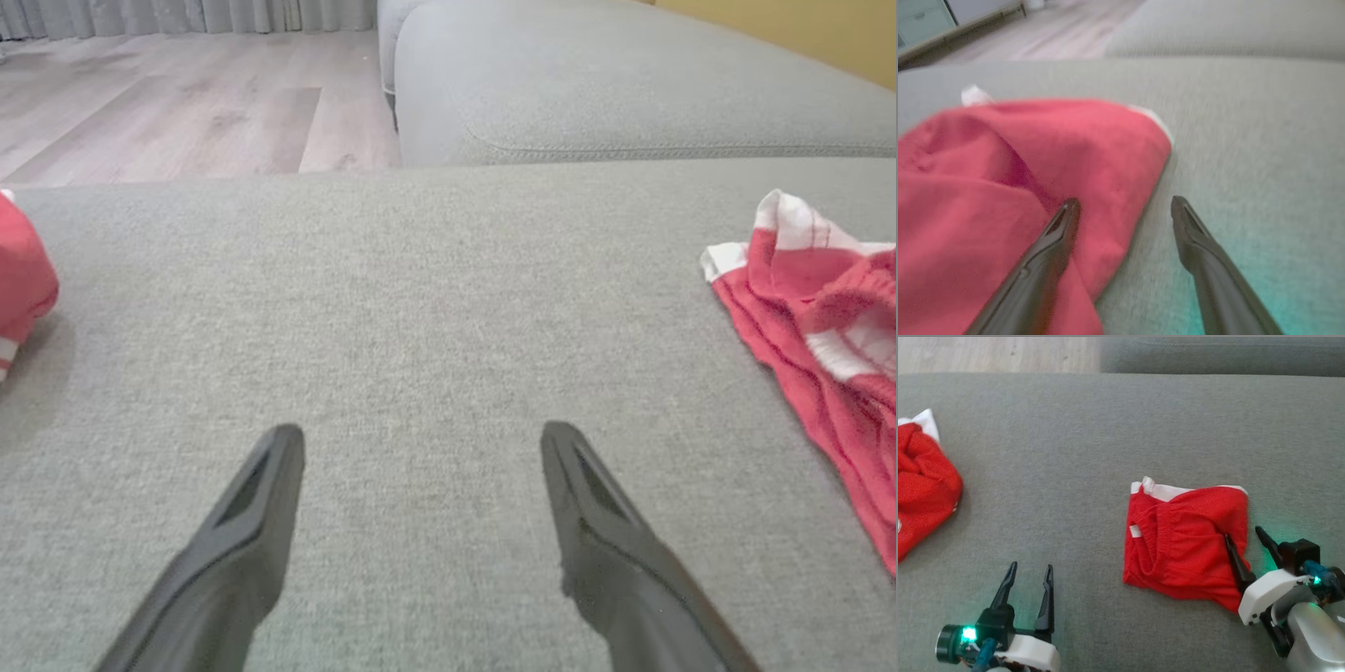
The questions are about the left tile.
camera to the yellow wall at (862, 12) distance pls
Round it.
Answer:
87 cm
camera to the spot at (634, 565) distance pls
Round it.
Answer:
8 cm
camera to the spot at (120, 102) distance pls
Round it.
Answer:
206 cm
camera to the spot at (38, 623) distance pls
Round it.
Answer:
13 cm
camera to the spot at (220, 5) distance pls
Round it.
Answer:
324 cm
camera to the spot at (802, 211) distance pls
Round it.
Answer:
22 cm
